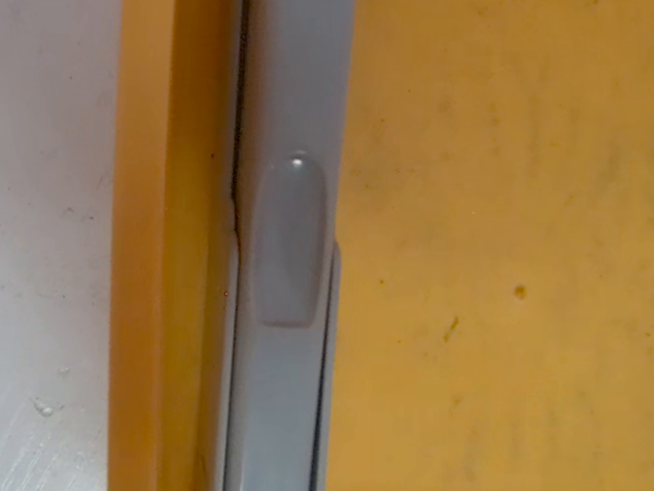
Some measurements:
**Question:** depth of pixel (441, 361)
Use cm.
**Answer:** 19.4 cm

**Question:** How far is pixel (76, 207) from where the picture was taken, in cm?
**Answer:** 15.9 cm

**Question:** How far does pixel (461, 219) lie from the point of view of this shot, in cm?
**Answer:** 19.2 cm

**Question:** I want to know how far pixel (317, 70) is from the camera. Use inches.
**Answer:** 5.5 in

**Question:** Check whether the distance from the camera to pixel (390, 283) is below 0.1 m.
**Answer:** no

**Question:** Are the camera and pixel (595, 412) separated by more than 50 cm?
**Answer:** no

